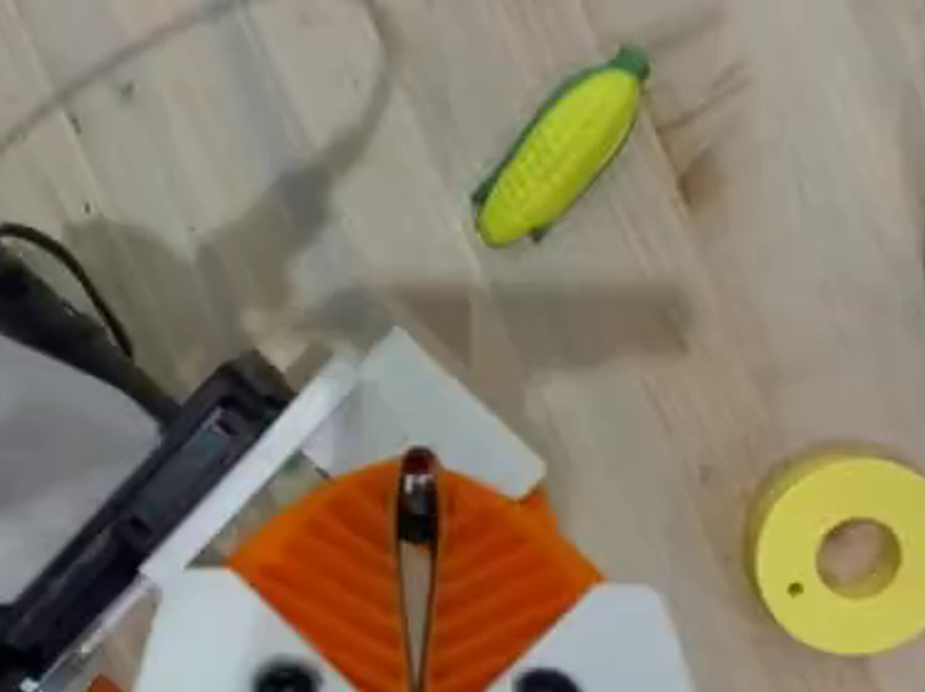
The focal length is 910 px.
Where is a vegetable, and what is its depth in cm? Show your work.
Pixel: (560, 149)
Edges: (486, 240), (644, 53)
Size in pixels = √((644 - 486)² + (240 - 53)²) = 245 px
Actual size ≈ 9.5 cm
Distance = focal length · actual size / size in pixels = 910 · 9.5 / 245 = 35.3 cm
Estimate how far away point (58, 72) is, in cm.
39.3
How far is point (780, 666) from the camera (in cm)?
41.8
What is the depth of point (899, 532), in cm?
39.2
